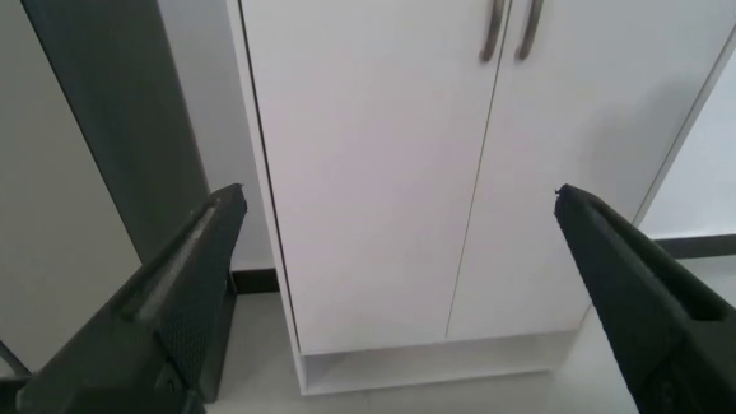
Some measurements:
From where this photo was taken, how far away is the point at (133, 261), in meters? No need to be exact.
~0.53 meters

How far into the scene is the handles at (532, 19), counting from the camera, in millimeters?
~397 millimeters

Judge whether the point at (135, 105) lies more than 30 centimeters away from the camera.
yes

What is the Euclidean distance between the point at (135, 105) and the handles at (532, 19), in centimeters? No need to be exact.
~46 centimeters

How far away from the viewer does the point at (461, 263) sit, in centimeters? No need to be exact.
~61 centimeters

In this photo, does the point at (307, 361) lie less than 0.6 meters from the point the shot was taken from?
no

